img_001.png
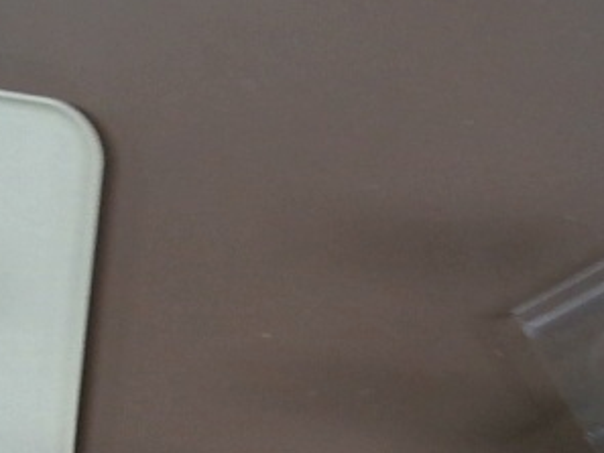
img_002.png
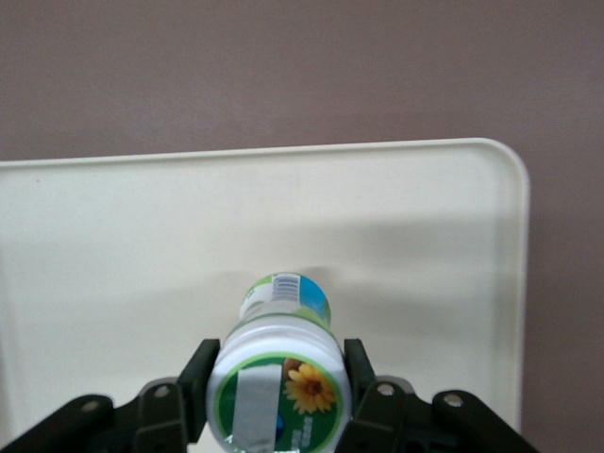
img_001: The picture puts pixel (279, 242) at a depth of 45.5 centimetres.
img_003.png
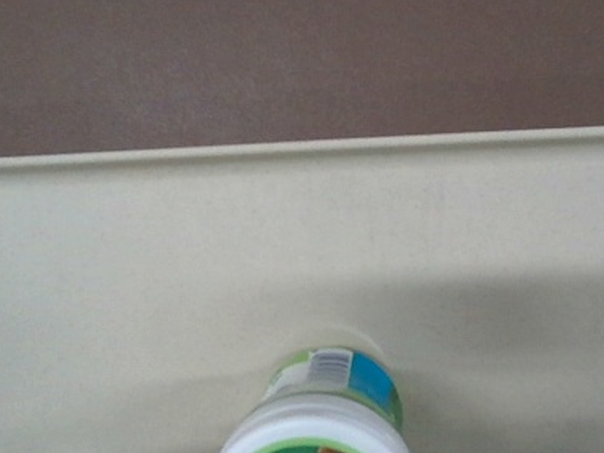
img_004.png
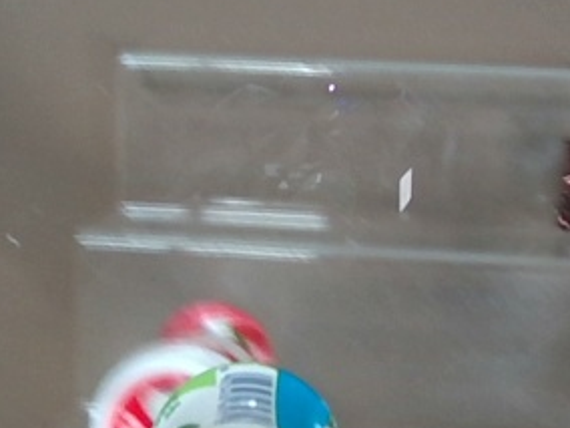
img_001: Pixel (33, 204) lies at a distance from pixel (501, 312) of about 27.9 centimetres.
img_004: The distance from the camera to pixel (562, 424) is 40.9 centimetres.
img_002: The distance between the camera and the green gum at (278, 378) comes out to 12.3 centimetres.
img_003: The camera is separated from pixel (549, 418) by 21.5 centimetres.
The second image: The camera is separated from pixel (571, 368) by 26.3 centimetres.
